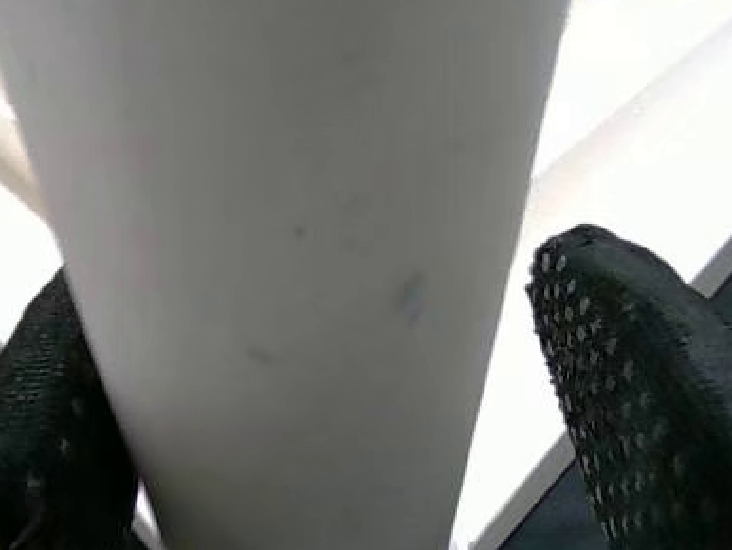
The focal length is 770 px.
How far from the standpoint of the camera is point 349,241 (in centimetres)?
5.3

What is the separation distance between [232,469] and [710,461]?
39mm

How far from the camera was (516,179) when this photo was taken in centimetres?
6.0

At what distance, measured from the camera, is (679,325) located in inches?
2.96

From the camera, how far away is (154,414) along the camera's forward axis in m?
0.06

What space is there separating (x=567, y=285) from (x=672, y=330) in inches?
0.71

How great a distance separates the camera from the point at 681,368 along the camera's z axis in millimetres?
70

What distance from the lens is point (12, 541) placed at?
0.06m

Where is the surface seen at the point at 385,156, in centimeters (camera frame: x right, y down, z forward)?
(0.1, -0.8, 5.1)

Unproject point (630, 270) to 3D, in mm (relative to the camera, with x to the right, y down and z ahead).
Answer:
(28, -1, 85)

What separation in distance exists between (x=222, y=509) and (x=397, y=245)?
0.03 m

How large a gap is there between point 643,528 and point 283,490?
0.112 feet

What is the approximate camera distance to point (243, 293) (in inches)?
2.12

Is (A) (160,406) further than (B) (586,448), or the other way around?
(B) (586,448)

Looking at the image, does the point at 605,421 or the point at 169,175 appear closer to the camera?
the point at 169,175

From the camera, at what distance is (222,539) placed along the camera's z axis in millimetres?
73

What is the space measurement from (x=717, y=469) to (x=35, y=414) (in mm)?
56

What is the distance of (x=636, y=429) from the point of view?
76 millimetres

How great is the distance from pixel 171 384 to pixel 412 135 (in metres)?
0.03

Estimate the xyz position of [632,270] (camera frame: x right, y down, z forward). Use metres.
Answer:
(0.028, -0.001, 0.085)

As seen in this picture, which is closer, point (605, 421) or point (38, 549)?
point (38, 549)
